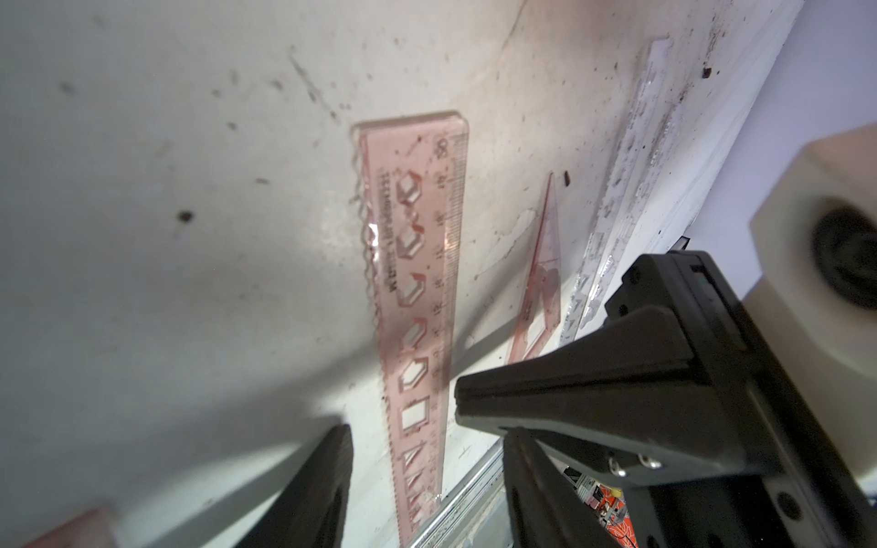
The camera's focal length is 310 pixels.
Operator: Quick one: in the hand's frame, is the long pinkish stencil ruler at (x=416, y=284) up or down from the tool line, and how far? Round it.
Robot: 4 cm up
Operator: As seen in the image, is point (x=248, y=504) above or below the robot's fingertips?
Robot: below
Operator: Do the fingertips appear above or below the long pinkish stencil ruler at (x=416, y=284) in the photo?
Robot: below
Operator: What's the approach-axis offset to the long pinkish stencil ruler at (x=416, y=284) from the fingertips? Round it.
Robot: 2 cm
